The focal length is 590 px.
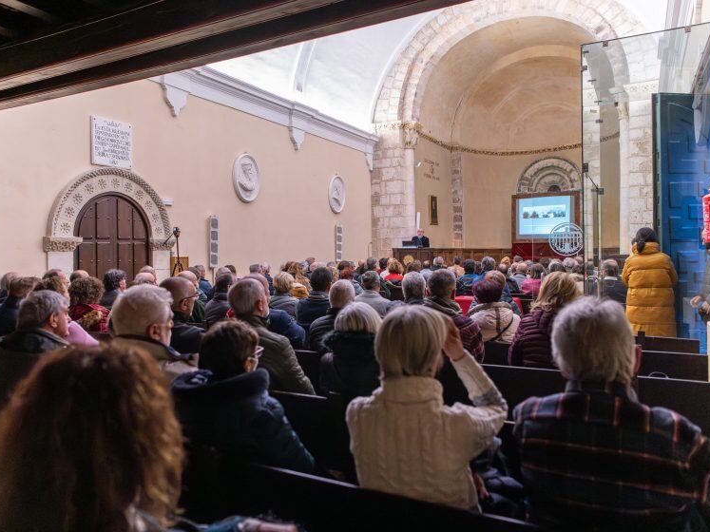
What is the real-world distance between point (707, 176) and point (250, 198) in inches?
285

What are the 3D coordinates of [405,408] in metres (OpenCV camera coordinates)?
(0.15, 0.42, 1.75)

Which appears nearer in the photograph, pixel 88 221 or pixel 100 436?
pixel 100 436

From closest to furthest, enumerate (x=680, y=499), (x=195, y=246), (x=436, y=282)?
(x=680, y=499), (x=436, y=282), (x=195, y=246)

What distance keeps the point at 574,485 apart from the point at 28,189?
7.39 meters

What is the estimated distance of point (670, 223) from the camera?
651 centimetres

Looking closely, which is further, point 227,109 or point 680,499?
point 227,109

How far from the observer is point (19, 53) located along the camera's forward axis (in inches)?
154

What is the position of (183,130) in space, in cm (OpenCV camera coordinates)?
(-274, -217, 939)

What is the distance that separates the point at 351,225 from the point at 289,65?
13.6ft

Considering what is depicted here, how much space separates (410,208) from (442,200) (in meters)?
2.79

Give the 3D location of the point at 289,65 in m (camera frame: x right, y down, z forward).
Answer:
(-1.32, -4.03, 11.82)

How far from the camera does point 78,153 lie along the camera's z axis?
25.5ft

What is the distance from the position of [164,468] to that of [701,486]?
52.4 inches

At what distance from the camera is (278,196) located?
11.6 m

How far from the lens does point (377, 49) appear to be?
13918mm

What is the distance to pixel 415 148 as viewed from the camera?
1515 centimetres

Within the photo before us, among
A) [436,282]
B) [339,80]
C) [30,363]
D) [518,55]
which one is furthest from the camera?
[518,55]

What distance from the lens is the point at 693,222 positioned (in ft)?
20.8

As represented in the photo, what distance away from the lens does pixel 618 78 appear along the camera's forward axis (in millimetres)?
6818

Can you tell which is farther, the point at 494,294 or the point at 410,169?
the point at 410,169

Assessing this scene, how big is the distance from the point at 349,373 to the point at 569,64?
17.4 m

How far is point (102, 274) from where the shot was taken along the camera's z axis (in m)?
8.20
